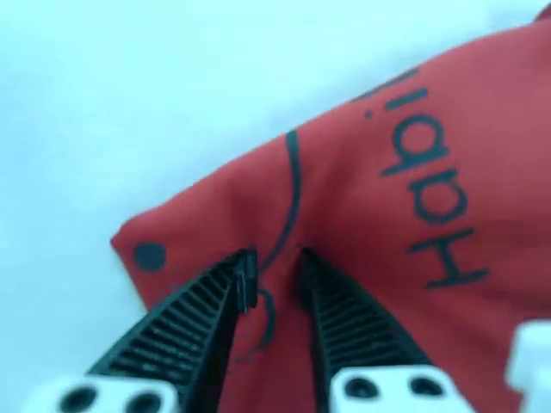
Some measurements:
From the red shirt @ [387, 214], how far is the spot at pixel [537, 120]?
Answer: 1.9 inches
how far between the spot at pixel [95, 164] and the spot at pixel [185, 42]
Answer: 2.0 inches
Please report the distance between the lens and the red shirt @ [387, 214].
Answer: 4.6 inches
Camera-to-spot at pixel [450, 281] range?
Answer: 4.9 inches
